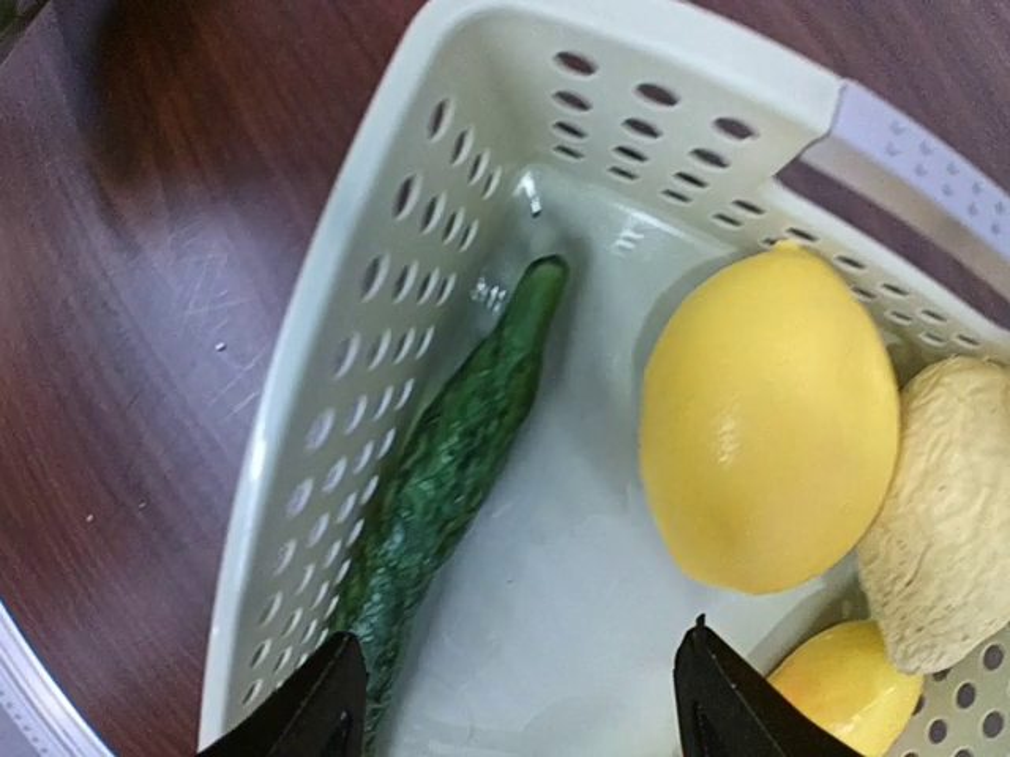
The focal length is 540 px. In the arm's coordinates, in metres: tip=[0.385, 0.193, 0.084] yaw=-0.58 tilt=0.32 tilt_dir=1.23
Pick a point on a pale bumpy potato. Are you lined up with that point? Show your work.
Pale bumpy potato: pixel (935, 551)
Where the gripper would land: (538, 529)
Offset right in the picture ≈ 0.099 m
Offset up in the picture ≈ 0.010 m (as if seen from straight overhead; perspective puts the point's pixel below the landing spot)
Picture right, in the arm's axes = (cos(yaw), sin(yaw)) = (cos(-0.58), sin(-0.58)) = (0.836, -0.548)
Picture up, in the arm's axes = (-sin(yaw), cos(yaw)) = (0.548, 0.836)
Move = offset right * picture right + offset up * picture up = 0.099 * (0.836, -0.548) + 0.010 * (0.548, 0.836) = (0.088, -0.046) m
New position = tip + move = (0.385, 0.193) + (0.088, -0.046) = (0.473, 0.147) m
Distance to move = sqrt(0.088^2 + (-0.046)^2) = 0.099 m
Lined up (within 0.02 m)? 0.099 >= 0.02, so no
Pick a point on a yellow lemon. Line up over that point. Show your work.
Yellow lemon: pixel (769, 450)
Where the gripper would land: (538, 529)
Offset right in the picture ≈ 0.050 m
Offset up in the picture ≈ 0.037 m
Picture right, in the arm's axes = (cos(yaw), sin(yaw)) = (cos(-0.58), sin(-0.58)) = (0.836, -0.548)
Picture up, in the arm's axes = (-sin(yaw), cos(yaw)) = (0.548, 0.836)
Move = offset right * picture right + offset up * picture up = 0.050 * (0.836, -0.548) + 0.037 * (0.548, 0.836) = (0.062, 0.004) m
New position = tip + move = (0.385, 0.193) + (0.062, 0.004) = (0.447, 0.197) m
Distance to move = sqrt(0.062^2 + 0.004^2) = 0.062 m
Lined up to begin with (within 0.02 m)? 0.062 >= 0.02, so no
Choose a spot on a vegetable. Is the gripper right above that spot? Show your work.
Vegetable: pixel (458, 448)
Where the gripper would land: (538, 529)
Offset right in the picture ≈ -0.018 m
Offset up in the picture ≈ 0.033 m
Picture right, in the arm's axes = (cos(yaw), sin(yaw)) = (cos(-0.58), sin(-0.58)) = (0.836, -0.548)
Picture up, in the arm's axes = (-sin(yaw), cos(yaw)) = (0.548, 0.836)
Move = offset right * picture right + offset up * picture up = -0.018 * (0.836, -0.548) + 0.033 * (0.548, 0.836) = (0.003, 0.037) m
New position = tip + move = (0.385, 0.193) + (0.003, 0.037) = (0.388, 0.230) m
Distance to move = sqrt(0.003^2 + 0.037^2) = 0.037 m
Lined up (within 0.02 m)? 0.037 >= 0.02, so no
